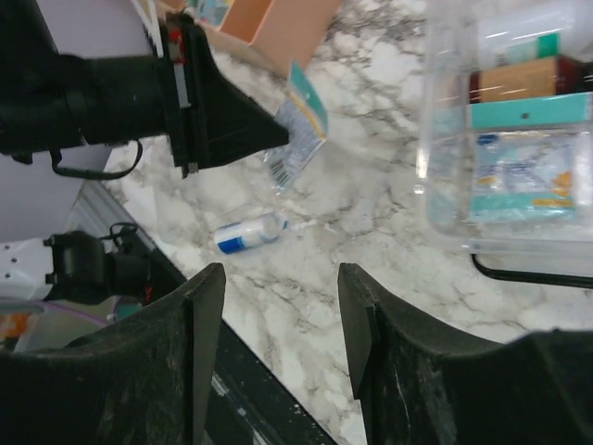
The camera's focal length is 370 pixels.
How far left or right should I steer the arm to line up with the teal box seen at (569, 108), in millimetres? Reply in plain English. 202 mm to the right to line up with the teal box seen at (569, 108).
Compute the lateral displacement of the brown bottle seen at (550, 76) from the center of the fingertips. Use millimetres. Reply in plain English. Best guess: 192 mm to the right.
